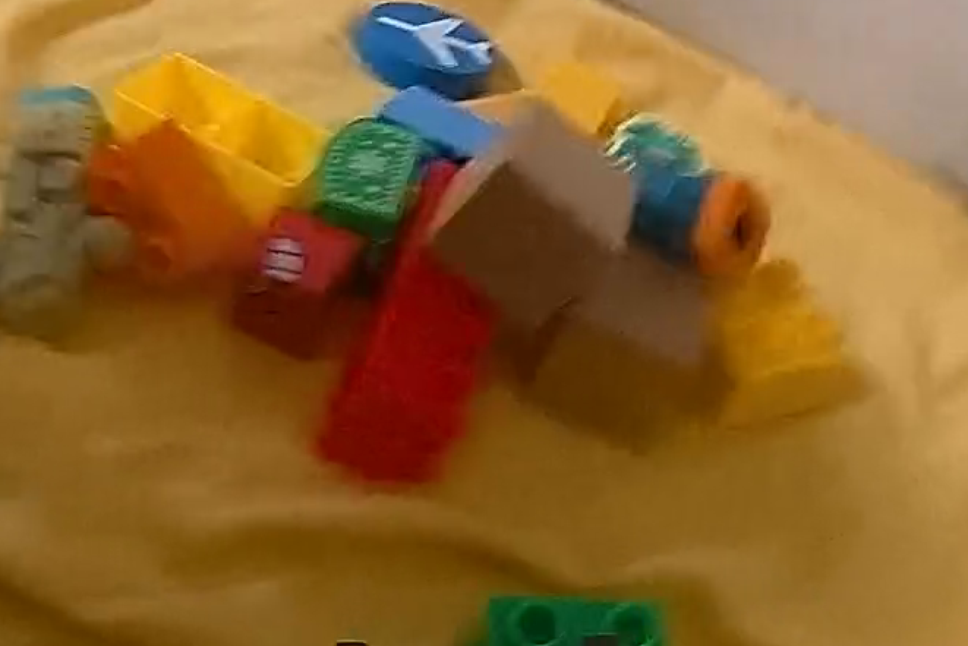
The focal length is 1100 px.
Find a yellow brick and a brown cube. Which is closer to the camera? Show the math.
Yellow brick: pixel (785, 359), depth ≈ 23.4 cm
Brown cube: pixel (533, 220), depth ≈ 20.4 cm
Compare the depths: 20.4 < 23.4
Answer: brown cube
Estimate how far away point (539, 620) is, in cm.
18.3
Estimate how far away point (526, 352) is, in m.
0.232
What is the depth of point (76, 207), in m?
0.211
